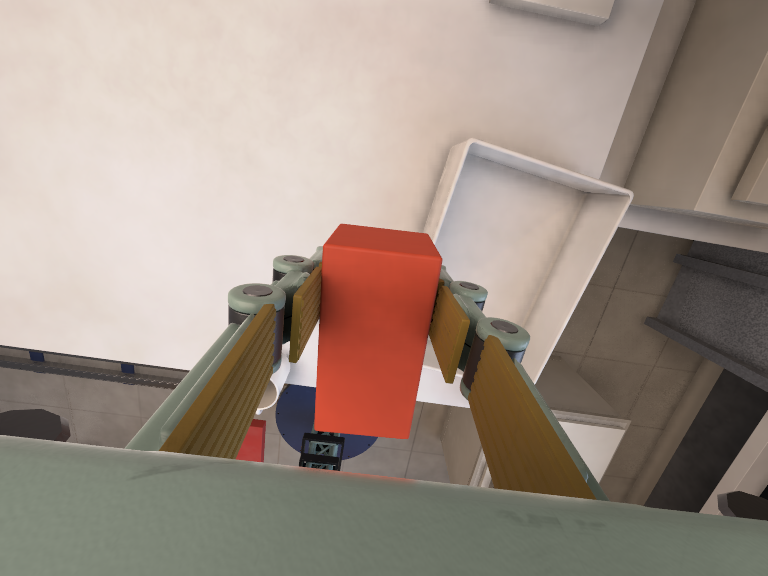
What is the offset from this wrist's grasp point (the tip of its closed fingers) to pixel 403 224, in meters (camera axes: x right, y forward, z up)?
(0.044, 0.475, 0.134)

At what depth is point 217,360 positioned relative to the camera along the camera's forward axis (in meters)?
0.08

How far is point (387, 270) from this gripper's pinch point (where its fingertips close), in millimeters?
41

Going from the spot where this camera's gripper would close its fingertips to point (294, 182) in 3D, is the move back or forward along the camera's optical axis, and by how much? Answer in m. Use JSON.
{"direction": "forward", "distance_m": 0.446}

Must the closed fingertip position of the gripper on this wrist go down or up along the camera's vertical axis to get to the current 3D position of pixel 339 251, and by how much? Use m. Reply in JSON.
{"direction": "up", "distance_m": 0.019}

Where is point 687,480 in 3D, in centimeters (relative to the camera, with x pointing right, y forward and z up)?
(147.9, 156.3, -93.8)

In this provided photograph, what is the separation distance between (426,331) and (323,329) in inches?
2.19

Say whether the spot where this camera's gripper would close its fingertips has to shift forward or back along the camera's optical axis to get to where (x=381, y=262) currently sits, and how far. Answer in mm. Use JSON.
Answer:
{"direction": "back", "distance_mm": 41}

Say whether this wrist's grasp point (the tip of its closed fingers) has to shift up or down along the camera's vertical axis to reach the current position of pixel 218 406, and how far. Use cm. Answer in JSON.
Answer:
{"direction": "down", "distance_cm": 2.5}

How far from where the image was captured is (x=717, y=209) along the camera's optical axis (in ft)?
2.10

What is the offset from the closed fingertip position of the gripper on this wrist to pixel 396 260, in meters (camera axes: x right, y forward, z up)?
(0.010, -0.041, 0.014)

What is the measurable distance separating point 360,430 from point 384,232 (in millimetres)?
124

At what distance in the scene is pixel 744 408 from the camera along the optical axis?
138.3 centimetres

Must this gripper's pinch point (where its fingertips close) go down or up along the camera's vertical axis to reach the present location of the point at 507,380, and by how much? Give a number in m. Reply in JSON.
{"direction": "down", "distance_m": 0.028}

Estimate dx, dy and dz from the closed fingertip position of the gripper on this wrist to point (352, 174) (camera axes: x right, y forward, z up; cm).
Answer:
(-6.0, 44.2, 22.8)

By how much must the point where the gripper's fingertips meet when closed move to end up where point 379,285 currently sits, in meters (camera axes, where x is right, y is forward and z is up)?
(0.001, -0.036, 0.002)

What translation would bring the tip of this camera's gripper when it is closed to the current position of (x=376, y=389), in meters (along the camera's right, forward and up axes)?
(-0.001, -0.013, -0.059)

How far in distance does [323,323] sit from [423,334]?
0.178 ft

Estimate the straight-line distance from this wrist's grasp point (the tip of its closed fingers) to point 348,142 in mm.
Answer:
514

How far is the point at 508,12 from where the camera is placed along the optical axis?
55.8cm
